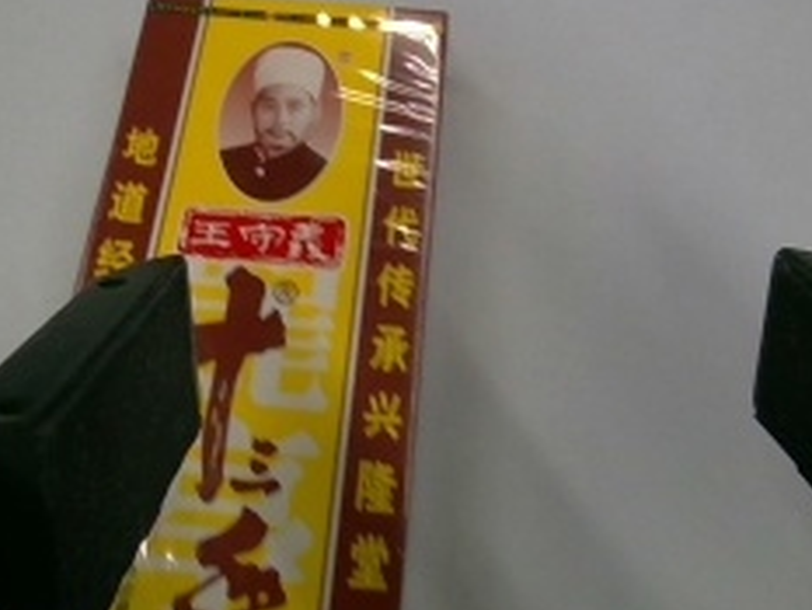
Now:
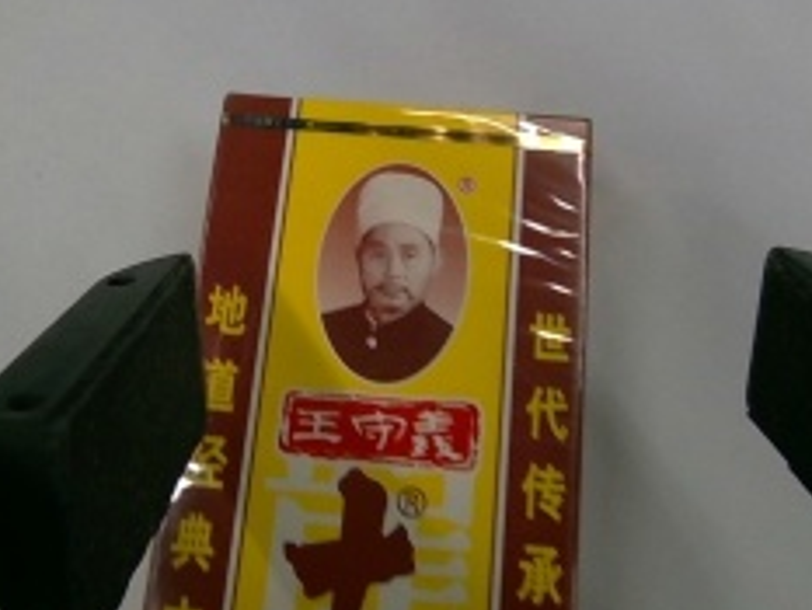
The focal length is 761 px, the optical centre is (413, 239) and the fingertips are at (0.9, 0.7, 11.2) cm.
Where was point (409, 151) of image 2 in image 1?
[299, 32]
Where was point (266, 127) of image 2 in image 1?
[183, 13]
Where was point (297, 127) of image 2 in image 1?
[209, 13]
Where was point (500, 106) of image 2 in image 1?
[375, 2]
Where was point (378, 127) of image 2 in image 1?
[274, 14]
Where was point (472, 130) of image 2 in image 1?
[350, 18]
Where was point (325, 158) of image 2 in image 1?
[230, 36]
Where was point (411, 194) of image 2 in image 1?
[299, 63]
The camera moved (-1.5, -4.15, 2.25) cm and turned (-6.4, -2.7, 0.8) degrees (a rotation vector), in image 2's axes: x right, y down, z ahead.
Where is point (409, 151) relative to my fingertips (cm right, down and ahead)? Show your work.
Match in image 1: (299, 32)
Lens distortion: small
Without the rotation = (299, 32) rotated by (6.4, 2.7, -0.8) degrees = (328, -60)
Parallax in y = -60 - 151 = -211 px
Pixels from centre = -60 - 239 = -299 px
Depth = (focal length * move down - pixels from centre * move ahead) / parallax = (761 * (-4.15) - (-299) * 2.25) / (-211) = (-3158.15 - (-672.75)) / (-211) = -2485.4 / (-211) = 11.8 cm
Right of the camera = (x - centre x) * depth / focal length = (409 - 413) * 11.8 / 761 = -0.1 cm
Down from the camera = (y - centre y) * depth / focal length = (151 - 239) * 11.8 / 761 = -1.4 cm
From the fingertips = (right, down, depth) - fingertips = (-0.1, -1.4, 11.8) - (0.9, 0.7, 11.2) = (-1.0, -2.1, 0.6) cm
Would closing now pinch that exact spot? maybe
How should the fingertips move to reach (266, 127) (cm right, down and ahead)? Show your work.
Match in image 1: (183, 13)
Lens distortion: small
Without the rotation = (183, 13) rotated by (6.4, 2.7, -0.8) degrees = (209, -76)
Parallax in y = -76 - 127 = -203 px
Pixels from centre = -76 - 239 = -315 px
Depth = (focal length * move down - pixels from centre * move ahead) / parallax = (761 * (-4.15) - (-315) * 2.25) / (-203) = (-3158.15 - (-708.75)) / (-203) = -2449.4 / (-203) = 12.1 cm
Right of the camera = (x - centre x) * depth / focal length = (266 - 413) * 12.1 / 761 = -2.3 cm
Down from the camera = (y - centre y) * depth / focal length = (127 - 239) * 12.1 / 761 = -1.8 cm
From the fingertips = (right, down, depth) - fingertips = (-2.3, -1.8, 12.1) - (0.9, 0.7, 11.2) = (-3.2, -2.5, 0.9) cm
Would closing now pinch that exact spot? no
